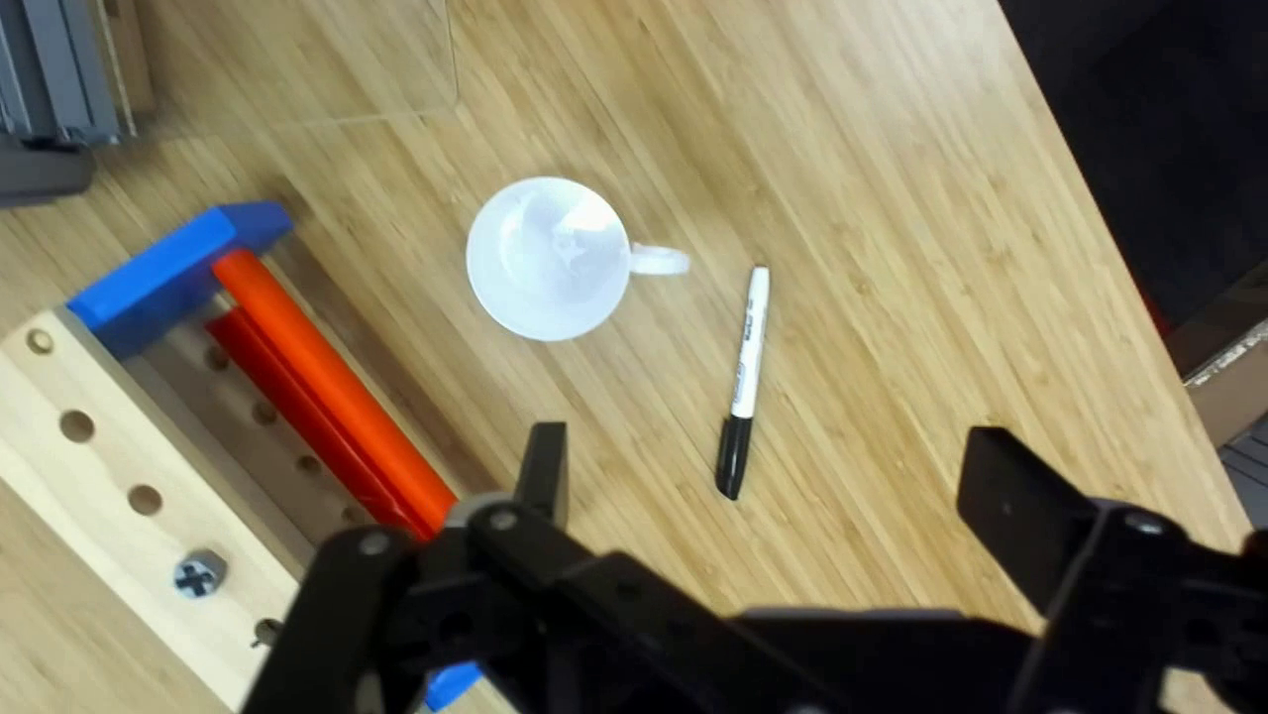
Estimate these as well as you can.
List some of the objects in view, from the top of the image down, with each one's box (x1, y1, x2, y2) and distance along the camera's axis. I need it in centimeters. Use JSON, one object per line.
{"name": "clear acrylic sheet", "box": [85, 0, 457, 139], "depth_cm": 37.1}
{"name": "gray metal part", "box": [23, 0, 120, 143], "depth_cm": 30.7}
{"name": "white mug", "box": [467, 177, 689, 341], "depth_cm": 32.6}
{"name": "wooden toolbox with holes", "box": [0, 203, 455, 709], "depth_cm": 39.5}
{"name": "gray metal part", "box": [173, 549, 228, 599], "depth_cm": 30.5}

